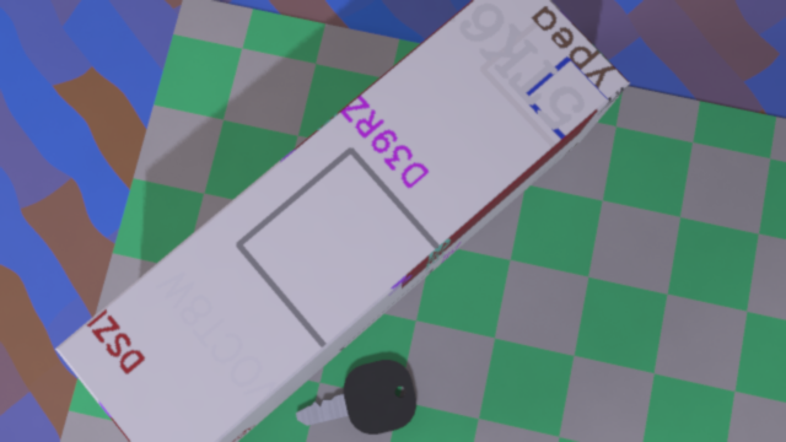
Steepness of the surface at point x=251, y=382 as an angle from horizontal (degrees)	0 degrees
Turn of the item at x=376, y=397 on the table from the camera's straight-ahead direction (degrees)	81 degrees
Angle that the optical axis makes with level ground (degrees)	81 degrees
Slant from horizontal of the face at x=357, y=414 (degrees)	0 degrees
